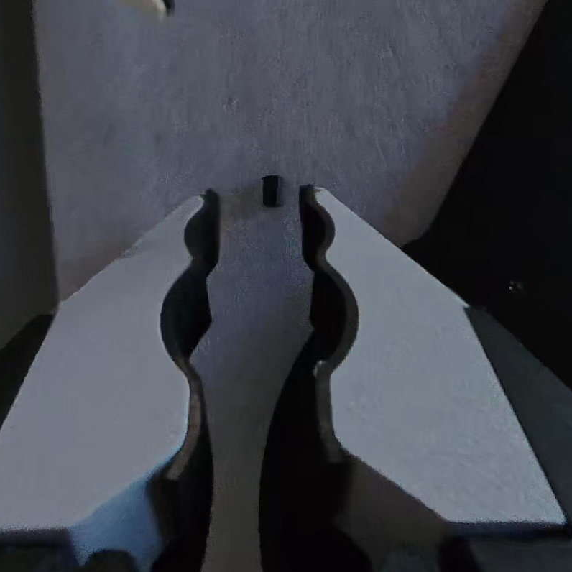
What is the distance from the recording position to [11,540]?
0.064 metres

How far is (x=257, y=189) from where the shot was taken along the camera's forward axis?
17.0cm

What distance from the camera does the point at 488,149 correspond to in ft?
0.538

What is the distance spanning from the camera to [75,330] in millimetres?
91

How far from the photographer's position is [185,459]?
0.239ft

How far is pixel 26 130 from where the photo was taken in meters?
0.177
